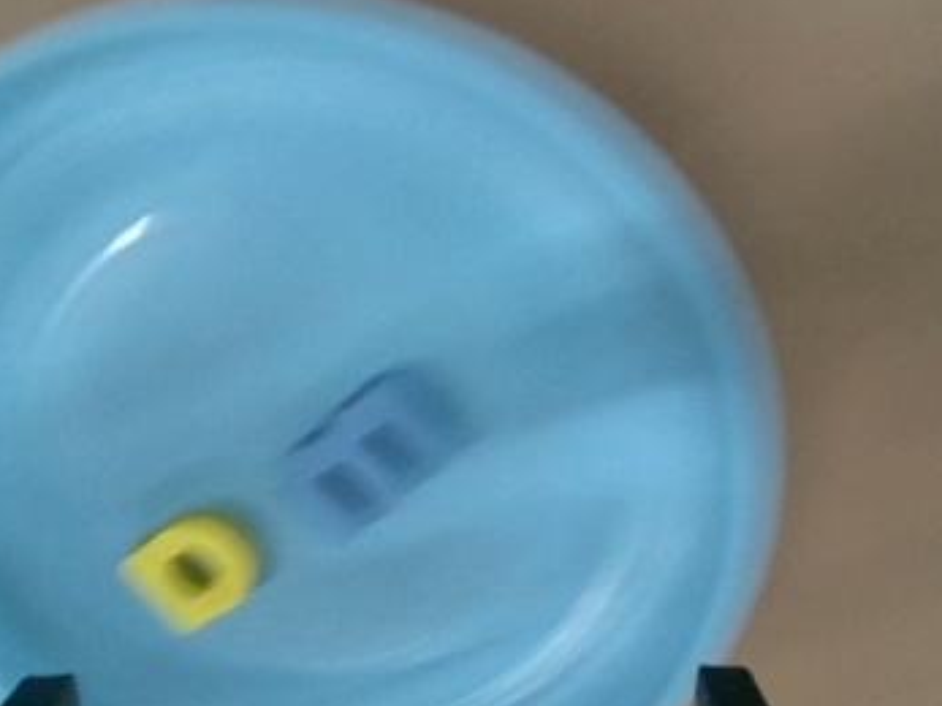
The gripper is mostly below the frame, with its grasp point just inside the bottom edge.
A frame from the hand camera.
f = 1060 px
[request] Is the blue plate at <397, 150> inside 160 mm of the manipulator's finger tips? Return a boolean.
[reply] true
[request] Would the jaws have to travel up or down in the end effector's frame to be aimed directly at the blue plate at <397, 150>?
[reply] up
